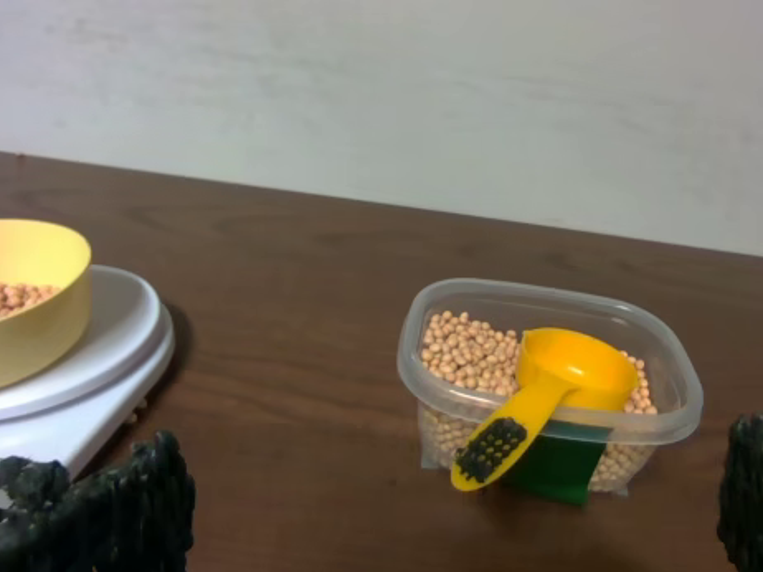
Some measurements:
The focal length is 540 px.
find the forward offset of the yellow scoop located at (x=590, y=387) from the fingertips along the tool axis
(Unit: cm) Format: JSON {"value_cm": 15.0}
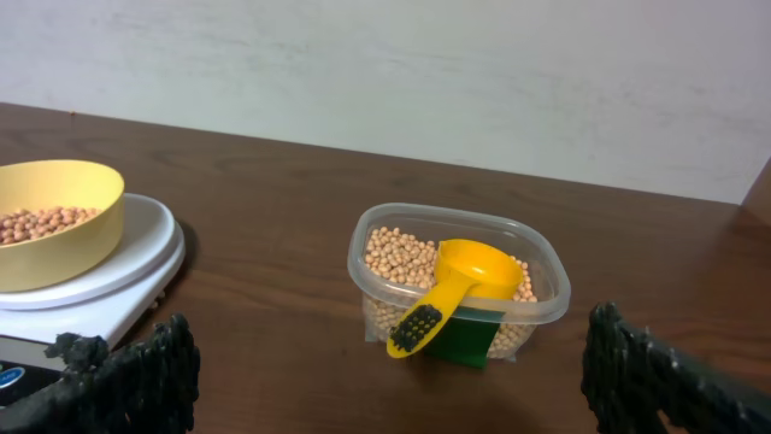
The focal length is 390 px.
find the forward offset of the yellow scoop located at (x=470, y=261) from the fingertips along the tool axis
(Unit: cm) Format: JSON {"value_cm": 18.8}
